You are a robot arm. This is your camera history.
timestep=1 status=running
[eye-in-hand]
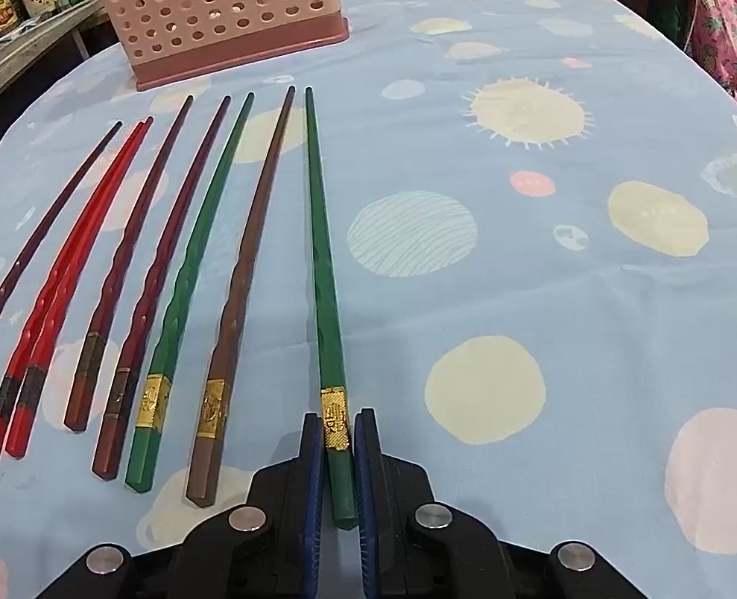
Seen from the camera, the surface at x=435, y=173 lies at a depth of 19.5 cm.
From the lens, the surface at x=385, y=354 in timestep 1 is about 14.4 cm away.
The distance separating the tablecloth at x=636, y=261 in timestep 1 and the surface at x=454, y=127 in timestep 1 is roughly 11.1 cm.
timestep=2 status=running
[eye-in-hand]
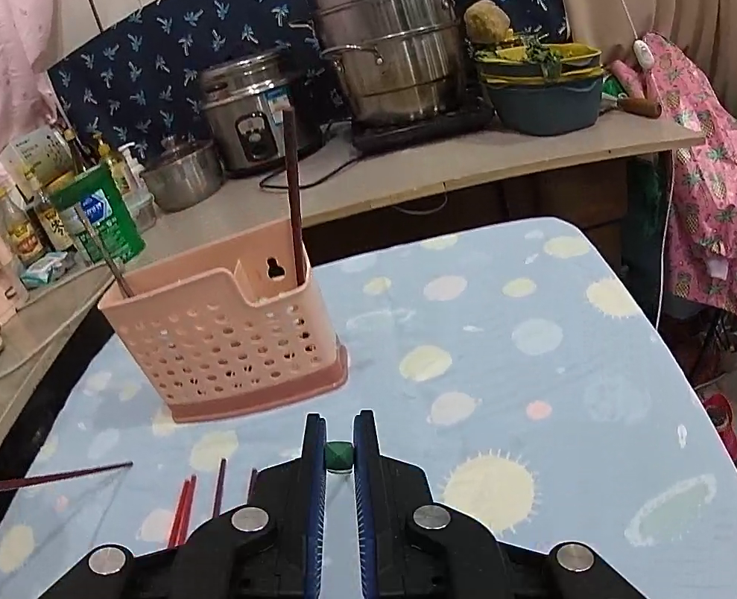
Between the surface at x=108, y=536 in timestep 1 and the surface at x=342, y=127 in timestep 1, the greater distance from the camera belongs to the surface at x=342, y=127 in timestep 1.
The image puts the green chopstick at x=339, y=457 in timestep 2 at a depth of 11.9 cm.
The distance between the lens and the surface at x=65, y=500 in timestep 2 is 36.5 cm.
